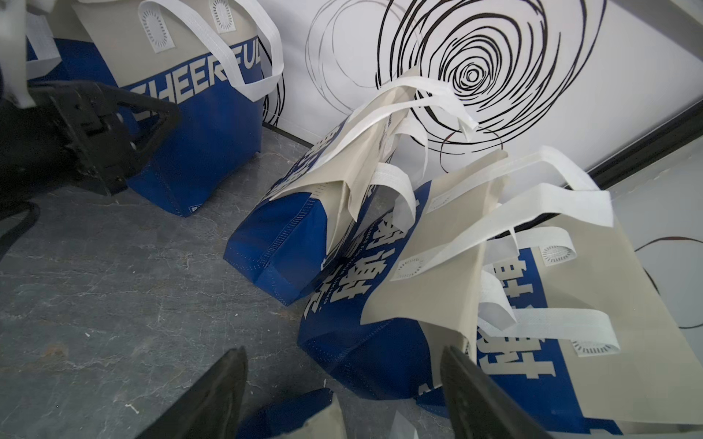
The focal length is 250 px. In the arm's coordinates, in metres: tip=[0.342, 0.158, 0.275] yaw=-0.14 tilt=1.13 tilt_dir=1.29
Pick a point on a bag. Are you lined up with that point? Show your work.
Bag: pixel (396, 304)
Where the gripper would land if lowered vertically: (281, 397)
Error right in the image ≈ 0.049 m
Error up in the image ≈ 0.040 m
Image right, in the arm's axes = (cos(yaw), sin(yaw)) = (cos(-0.14), sin(-0.14)) = (0.990, -0.140)
Image up, in the arm's axes = (-sin(yaw), cos(yaw)) = (0.140, 0.990)
Move = error right × image right + error up × image up = 0.049 × (0.990, -0.140) + 0.040 × (0.140, 0.990) = (0.054, 0.033) m
Goal = tip + move = (0.342, 0.158) + (0.054, 0.033) = (0.396, 0.191) m
Distance to move = √(0.054² + 0.033²) = 0.063 m
Lined up (within 0.02 m)? 0.063 ≥ 0.02, so no
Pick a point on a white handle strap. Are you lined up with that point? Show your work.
White handle strap: pixel (584, 205)
Where the gripper would land if lowered vertically: (281, 397)
Error right in the image ≈ 0.160 m
Error up in the image ≈ 0.091 m
Image right, in the arm's axes = (cos(yaw), sin(yaw)) = (cos(-0.14), sin(-0.14)) = (0.990, -0.140)
Image up, in the arm's axes = (-sin(yaw), cos(yaw)) = (0.140, 0.990)
Move = error right × image right + error up × image up = 0.160 × (0.990, -0.140) + 0.091 × (0.140, 0.990) = (0.171, 0.068) m
Goal = tip + move = (0.342, 0.158) + (0.171, 0.068) = (0.513, 0.226) m
Distance to move = √(0.171² + 0.068²) = 0.184 m
Lined up (within 0.02 m)? 0.184 ≥ 0.02, so no
